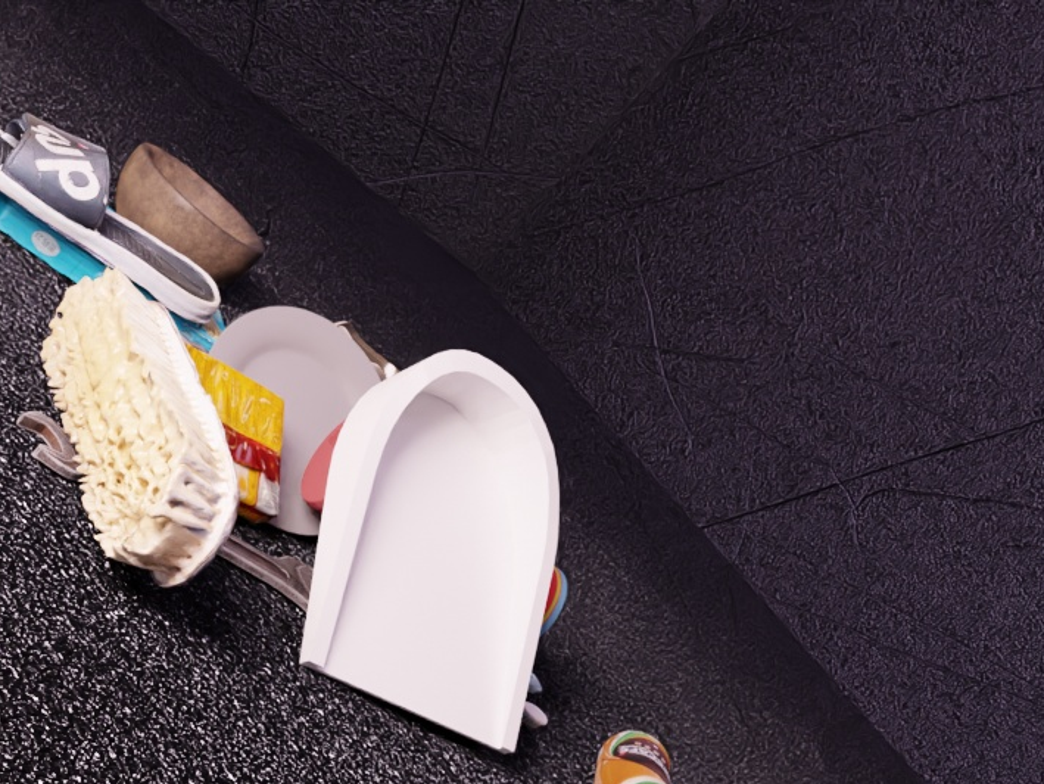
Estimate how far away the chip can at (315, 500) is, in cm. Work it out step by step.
Edges: (311, 456), (558, 618)
Actual size across the view ≈ 22.6 cm
Size in pixels = √((558 - 311)² + (618 - 456)²) = 295 px
Focal length ≈ 1350 px
Depth = focal length × actual size / size in pixels = 1350 × 22.6 / 295 = 103.4 cm
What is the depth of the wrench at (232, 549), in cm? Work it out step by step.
Edges: (17, 422), (309, 590)
Actual size across the view ≈ 21.9 cm
Size in pixels = √((309 - 17)² + (590 - 422)²) = 337 px
Depth = focal length × actual size / size in pixels = 1350 × 21.9 / 337 = 87.7 cm
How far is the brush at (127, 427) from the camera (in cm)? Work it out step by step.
Edges: (92, 278), (187, 581)
Actual size across the view ≈ 19.0 cm
Size in pixels = √((187 - 92)² + (581 - 278)²) = 318 px
Depth = focal length × actual size / size in pixels = 1350 × 19.0 / 318 = 80.7 cm
